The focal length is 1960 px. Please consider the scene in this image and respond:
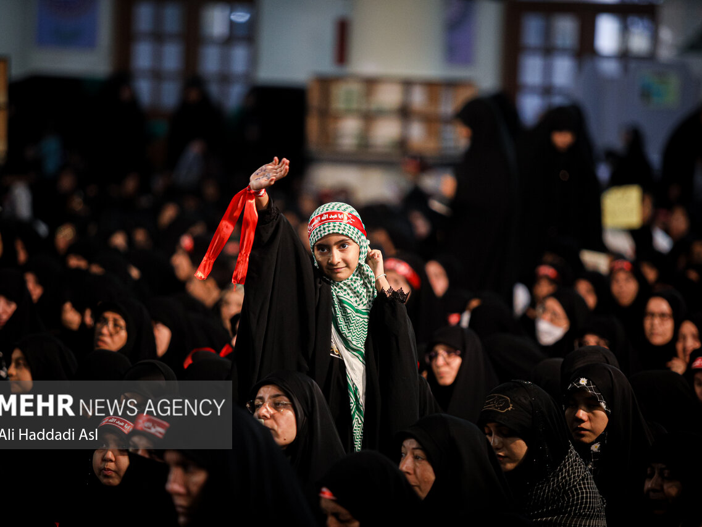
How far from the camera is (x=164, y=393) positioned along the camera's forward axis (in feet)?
22.0

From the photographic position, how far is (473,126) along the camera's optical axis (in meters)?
14.0

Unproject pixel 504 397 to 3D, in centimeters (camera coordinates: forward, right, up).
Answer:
(606, 48, -41)

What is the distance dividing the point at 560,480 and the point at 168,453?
65.8 inches

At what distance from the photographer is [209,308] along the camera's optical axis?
11055mm

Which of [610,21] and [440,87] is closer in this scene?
[440,87]

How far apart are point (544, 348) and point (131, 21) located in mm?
23794

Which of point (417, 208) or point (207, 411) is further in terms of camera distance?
point (417, 208)

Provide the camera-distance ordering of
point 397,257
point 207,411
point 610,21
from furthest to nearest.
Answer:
1. point 610,21
2. point 397,257
3. point 207,411

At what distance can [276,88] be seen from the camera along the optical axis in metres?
30.7

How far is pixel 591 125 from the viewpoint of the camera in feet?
91.9

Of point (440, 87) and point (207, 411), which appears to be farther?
point (440, 87)

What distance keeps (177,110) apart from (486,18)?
6.67 metres

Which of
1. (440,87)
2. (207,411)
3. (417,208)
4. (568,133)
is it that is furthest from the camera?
(440,87)

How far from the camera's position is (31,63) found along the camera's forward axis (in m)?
32.3

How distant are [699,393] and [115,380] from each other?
2.31m

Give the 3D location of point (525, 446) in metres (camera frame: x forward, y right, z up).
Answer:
(5.96, 0.53, -0.56)

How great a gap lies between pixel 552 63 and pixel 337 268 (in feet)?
91.7

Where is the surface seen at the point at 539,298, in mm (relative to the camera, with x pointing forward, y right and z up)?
(12203, 1178, -216)

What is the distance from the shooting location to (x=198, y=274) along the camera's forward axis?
6051 mm

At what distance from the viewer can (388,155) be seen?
26000 mm

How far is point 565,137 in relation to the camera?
14321 millimetres

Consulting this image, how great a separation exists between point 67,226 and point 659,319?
7.50m
